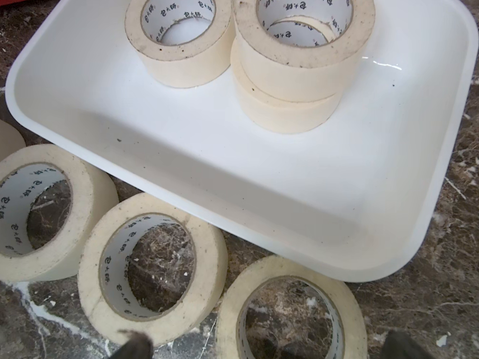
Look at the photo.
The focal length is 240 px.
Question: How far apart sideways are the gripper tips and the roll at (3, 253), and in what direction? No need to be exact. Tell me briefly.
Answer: About 23 cm to the left, I think.

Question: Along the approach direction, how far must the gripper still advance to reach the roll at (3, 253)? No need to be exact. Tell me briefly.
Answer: 10 cm more.

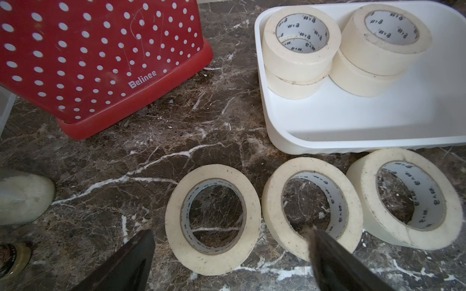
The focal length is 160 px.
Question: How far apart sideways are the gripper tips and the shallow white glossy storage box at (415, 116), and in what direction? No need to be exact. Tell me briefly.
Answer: About 32 cm to the right, I think.

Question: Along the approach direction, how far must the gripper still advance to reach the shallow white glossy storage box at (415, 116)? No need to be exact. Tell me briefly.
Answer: 21 cm more.

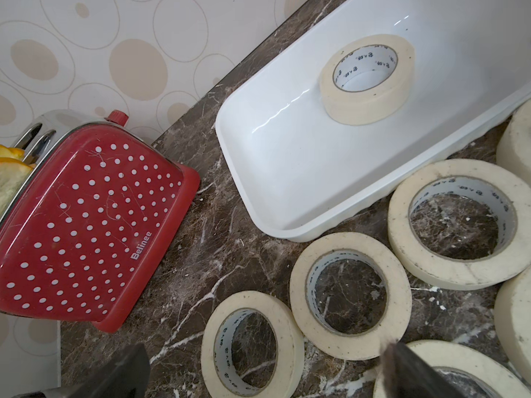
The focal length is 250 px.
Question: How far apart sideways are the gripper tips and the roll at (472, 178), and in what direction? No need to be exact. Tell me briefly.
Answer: About 20 cm to the right, I think.

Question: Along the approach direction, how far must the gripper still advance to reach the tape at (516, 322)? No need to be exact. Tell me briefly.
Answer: 7 cm more.

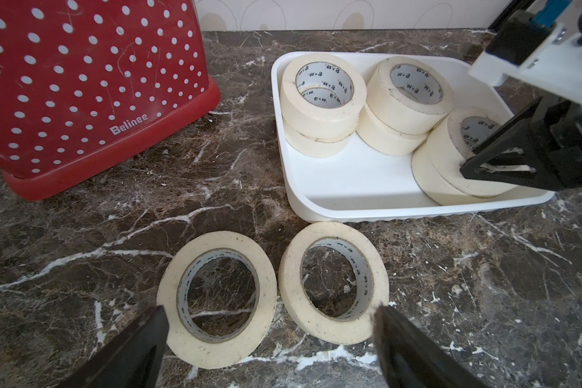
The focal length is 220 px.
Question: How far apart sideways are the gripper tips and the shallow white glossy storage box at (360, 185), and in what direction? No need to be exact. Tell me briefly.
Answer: About 13 cm to the right, I think.

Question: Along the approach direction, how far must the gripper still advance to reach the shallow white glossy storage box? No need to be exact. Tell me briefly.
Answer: 23 cm more.

